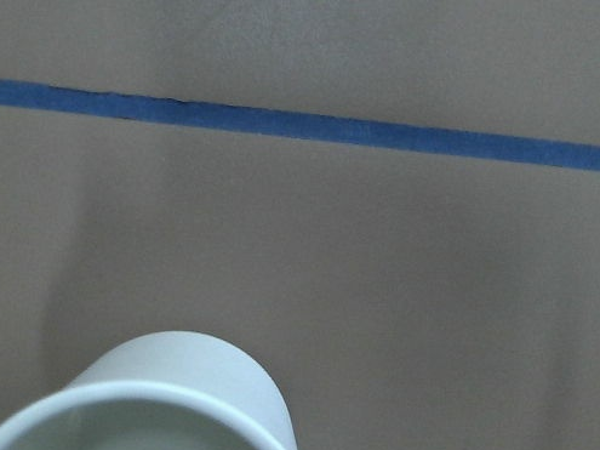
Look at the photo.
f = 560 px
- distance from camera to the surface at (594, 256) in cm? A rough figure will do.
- Approximately 23 centimeters.
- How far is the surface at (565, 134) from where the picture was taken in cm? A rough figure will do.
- It's 23 centimeters away.
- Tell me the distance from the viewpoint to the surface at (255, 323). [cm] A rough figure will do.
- Maybe 22 centimeters.
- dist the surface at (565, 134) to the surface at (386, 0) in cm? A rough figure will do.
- Around 9 centimeters.
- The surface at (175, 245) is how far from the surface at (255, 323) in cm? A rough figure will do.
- I get 4 centimeters.
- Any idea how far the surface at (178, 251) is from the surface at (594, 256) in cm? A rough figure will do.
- Around 16 centimeters, point to point.
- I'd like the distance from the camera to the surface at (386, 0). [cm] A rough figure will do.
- 22 centimeters from the camera.
